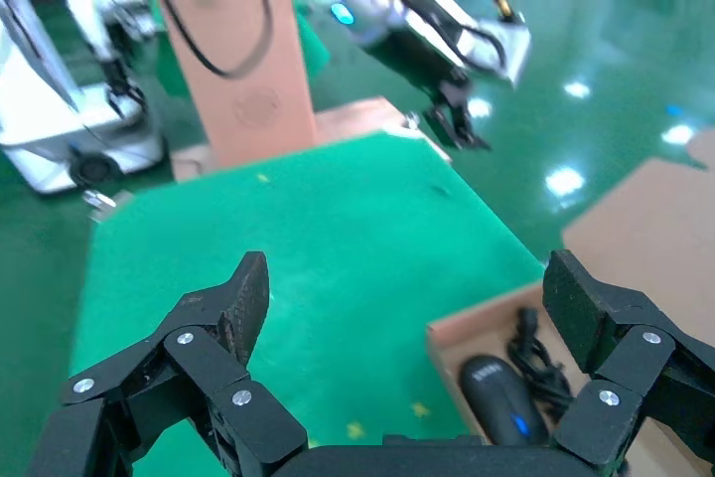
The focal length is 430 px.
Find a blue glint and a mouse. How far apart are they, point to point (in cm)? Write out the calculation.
Blue glint: pixel (516, 419), depth ~ 38.8 cm
Mouse: pixel (494, 387), depth ~ 40.0 cm
Offset across the image ~ 3.1 cm
Depth offset = 40.0 - 38.8 = 1.2 cm
Total distance = sqrt(offset across the image**2 + depth offset**2) = sqrt(3.1**2 + 1.2**2) = 3.3 cm
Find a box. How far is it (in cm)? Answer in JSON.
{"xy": [686, 238], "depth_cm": 38.2}
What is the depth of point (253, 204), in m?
0.66
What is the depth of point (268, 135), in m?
1.46
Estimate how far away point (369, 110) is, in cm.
180.8
